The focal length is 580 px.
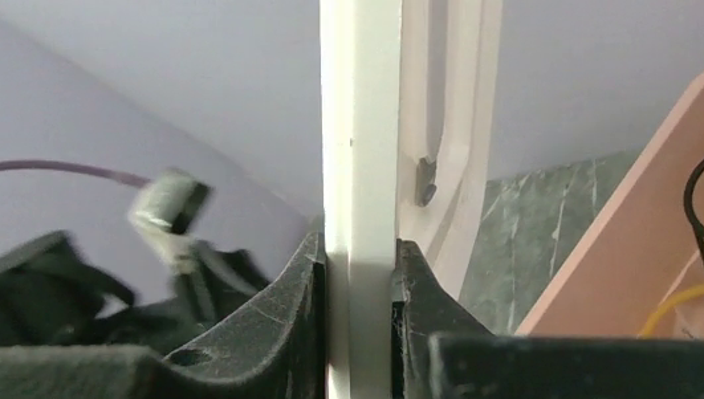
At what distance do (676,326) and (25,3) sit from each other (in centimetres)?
82.0

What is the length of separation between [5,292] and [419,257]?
0.34m

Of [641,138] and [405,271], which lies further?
[641,138]

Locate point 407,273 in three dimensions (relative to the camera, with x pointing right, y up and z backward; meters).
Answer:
(0.011, -0.015, -0.116)

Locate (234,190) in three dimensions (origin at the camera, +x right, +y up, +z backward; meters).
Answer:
(-0.195, 0.016, -0.977)

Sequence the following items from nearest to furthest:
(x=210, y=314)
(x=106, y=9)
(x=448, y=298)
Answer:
1. (x=448, y=298)
2. (x=210, y=314)
3. (x=106, y=9)

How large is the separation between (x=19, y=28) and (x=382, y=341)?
86.8 centimetres

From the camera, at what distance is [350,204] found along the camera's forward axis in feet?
0.37

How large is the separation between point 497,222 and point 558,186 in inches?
3.35

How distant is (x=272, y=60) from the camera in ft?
2.22

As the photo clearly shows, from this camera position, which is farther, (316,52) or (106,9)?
(106,9)

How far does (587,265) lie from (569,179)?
0.838ft

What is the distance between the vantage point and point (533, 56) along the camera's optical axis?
528 millimetres

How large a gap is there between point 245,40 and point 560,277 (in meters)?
0.44

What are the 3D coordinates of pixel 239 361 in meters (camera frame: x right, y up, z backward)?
(-0.015, -0.021, -0.077)

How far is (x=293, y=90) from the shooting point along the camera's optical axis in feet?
2.36

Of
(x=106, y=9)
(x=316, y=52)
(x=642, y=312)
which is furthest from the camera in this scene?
(x=106, y=9)

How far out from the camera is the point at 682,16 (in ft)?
1.43

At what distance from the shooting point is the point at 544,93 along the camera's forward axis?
0.57 meters

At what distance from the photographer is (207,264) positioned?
374mm

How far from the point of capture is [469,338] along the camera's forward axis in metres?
0.04

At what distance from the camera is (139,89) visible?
848mm

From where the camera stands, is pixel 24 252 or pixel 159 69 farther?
pixel 159 69
